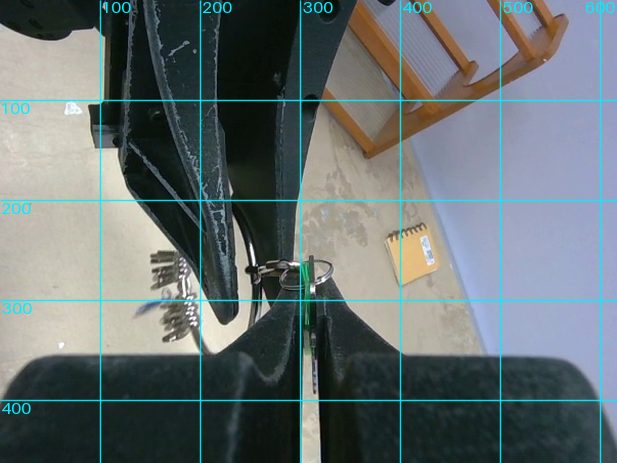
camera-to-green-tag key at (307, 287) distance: 126mm.
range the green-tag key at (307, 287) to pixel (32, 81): 461mm.
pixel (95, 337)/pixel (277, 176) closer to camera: Pixel (277, 176).
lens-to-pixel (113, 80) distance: 150mm.
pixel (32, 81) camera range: 432mm.
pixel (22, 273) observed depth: 391mm.
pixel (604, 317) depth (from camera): 592mm.
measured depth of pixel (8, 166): 404mm.
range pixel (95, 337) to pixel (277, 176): 358mm.
